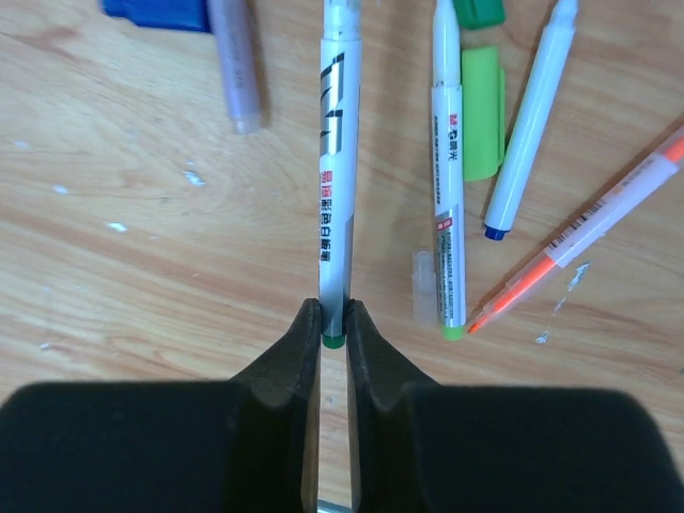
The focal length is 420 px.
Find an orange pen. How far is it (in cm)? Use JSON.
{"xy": [599, 224], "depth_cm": 14.8}
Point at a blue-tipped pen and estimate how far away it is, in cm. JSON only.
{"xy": [529, 128], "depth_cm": 13.7}
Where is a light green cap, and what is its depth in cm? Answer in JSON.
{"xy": [483, 128], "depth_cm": 13.7}
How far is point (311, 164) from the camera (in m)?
0.156
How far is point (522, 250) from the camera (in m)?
0.164
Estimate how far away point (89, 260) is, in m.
0.183
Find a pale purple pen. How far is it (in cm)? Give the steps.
Position in the image: (235, 64)
Endpoints: (220, 68), (254, 62)
Apparent size = sqrt((254 - 220)^2 + (68 - 62)^2) = 35 px
Real size ≈ 1.1 cm
Depth = focal length * real size / apparent size = 420 * 1.1 / 35 = 13.2 cm
